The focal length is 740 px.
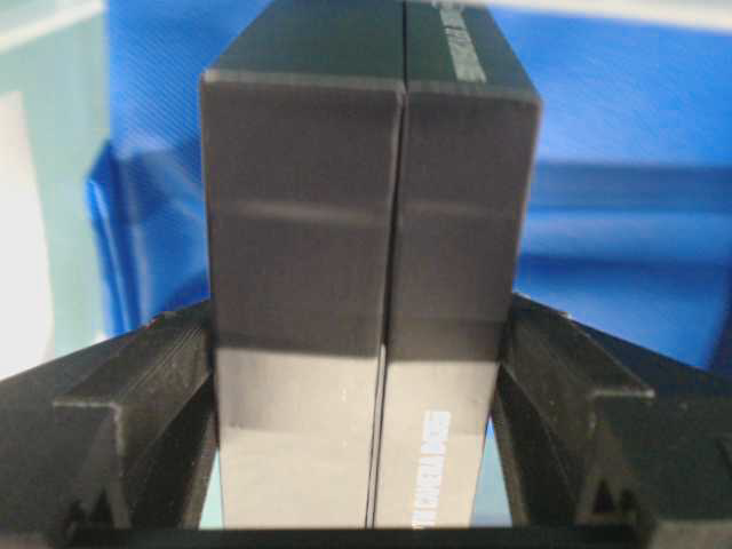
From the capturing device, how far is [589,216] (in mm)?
226

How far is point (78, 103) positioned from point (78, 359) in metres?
0.103

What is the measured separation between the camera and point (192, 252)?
228 mm

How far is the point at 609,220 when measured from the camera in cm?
22.6

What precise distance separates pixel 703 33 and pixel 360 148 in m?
0.132

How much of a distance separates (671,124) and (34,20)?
0.554ft

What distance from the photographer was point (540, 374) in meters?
0.117

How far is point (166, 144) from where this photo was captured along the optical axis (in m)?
0.208

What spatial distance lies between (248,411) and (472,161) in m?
0.063

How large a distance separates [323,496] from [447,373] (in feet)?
0.129

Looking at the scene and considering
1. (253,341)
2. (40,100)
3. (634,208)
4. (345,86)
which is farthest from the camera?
(634,208)

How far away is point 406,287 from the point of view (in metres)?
0.125

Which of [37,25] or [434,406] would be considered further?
[37,25]

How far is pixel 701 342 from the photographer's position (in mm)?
240

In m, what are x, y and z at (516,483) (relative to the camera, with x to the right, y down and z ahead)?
(0.027, 0.035, 0.131)

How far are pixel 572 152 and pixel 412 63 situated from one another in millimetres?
114

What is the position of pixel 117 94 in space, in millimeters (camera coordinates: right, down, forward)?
(-66, -51, 202)

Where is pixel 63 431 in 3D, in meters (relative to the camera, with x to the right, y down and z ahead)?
(-0.035, 0.017, 0.087)

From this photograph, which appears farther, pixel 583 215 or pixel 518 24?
pixel 583 215

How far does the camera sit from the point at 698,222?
22.5 centimetres

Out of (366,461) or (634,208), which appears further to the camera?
(634,208)

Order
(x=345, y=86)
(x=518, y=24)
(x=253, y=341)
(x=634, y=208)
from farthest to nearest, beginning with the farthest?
(x=634, y=208), (x=518, y=24), (x=253, y=341), (x=345, y=86)

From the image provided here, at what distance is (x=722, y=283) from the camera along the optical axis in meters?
0.232
